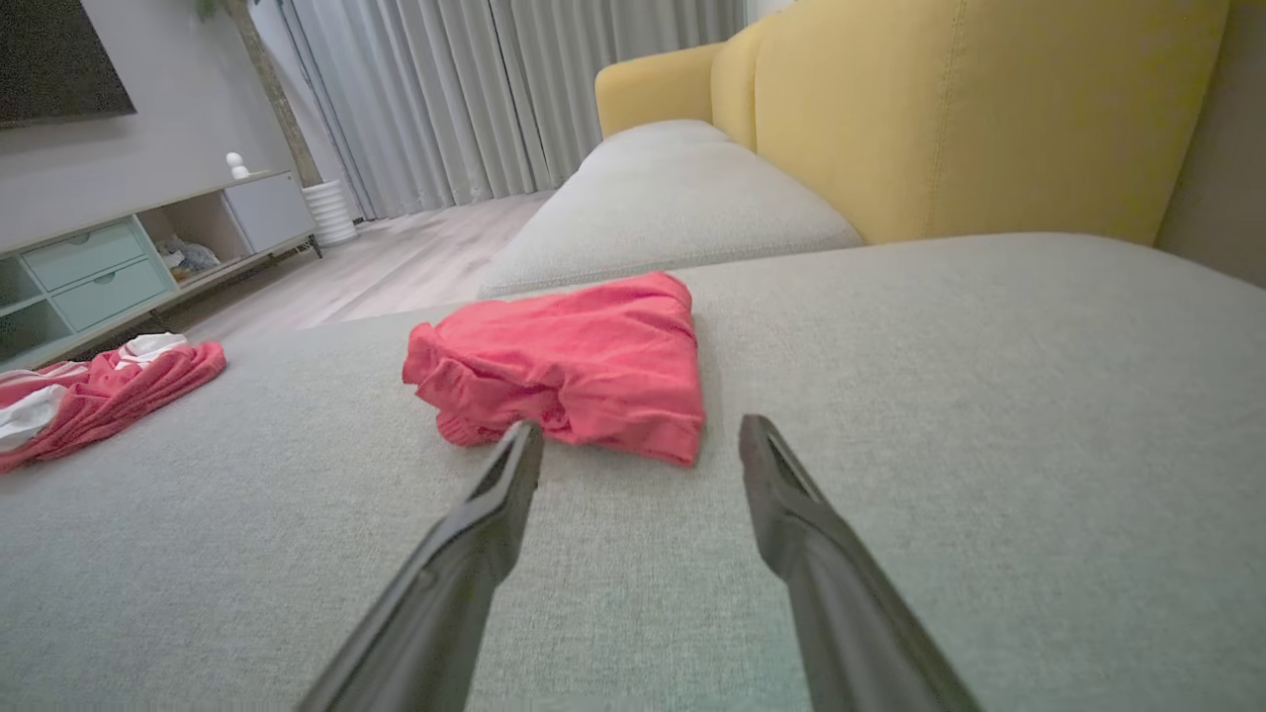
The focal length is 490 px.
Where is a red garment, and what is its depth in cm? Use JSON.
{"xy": [578, 362], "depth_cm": 22.6}
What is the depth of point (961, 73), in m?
0.487
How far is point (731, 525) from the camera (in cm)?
20.1
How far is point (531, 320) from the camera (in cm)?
28.6
